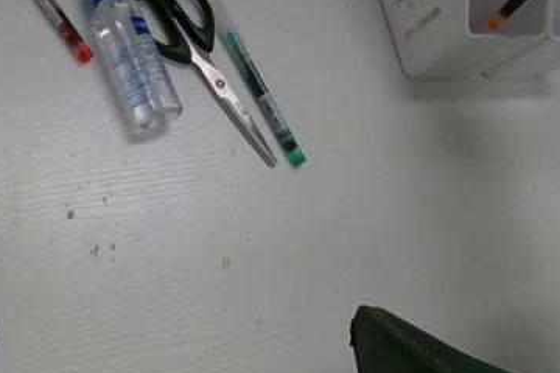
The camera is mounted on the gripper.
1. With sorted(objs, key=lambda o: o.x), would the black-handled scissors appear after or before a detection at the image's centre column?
before
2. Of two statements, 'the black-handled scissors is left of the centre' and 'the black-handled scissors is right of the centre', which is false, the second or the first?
the second
